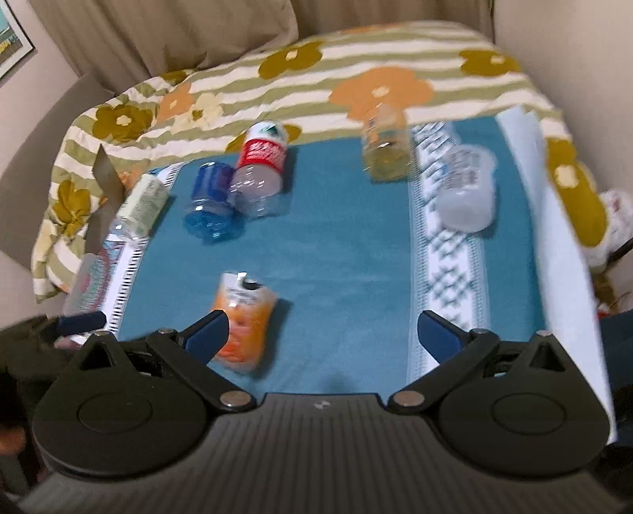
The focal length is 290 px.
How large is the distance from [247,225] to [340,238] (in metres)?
0.124

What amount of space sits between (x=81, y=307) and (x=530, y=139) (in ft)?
2.334

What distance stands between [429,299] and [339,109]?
63.4 centimetres

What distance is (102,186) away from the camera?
65.9cm

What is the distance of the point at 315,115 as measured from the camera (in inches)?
29.36

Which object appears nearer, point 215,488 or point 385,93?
point 215,488

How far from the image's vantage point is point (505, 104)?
21.24 inches

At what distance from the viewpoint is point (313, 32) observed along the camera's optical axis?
1115 mm

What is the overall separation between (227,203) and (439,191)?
0.239 metres

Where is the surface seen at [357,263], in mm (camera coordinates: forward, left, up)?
(298, -37, -18)

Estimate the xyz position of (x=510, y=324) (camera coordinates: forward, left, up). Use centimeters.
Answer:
(22.2, -17.3, -7.2)

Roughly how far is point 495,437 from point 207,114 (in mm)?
1154

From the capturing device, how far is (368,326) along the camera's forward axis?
0.264 m

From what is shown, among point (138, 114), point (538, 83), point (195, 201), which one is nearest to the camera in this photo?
point (195, 201)

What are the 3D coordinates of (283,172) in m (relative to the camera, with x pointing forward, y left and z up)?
(0.395, 0.051, 0.101)

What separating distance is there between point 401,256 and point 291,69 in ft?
2.972

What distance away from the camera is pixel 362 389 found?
0.236m

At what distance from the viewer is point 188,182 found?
1.479 ft

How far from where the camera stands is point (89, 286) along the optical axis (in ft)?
1.288

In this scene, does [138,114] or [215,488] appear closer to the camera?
[215,488]

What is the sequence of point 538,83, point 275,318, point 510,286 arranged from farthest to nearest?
point 538,83 → point 275,318 → point 510,286

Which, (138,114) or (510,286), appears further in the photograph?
(138,114)

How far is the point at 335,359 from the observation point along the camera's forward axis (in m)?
0.256
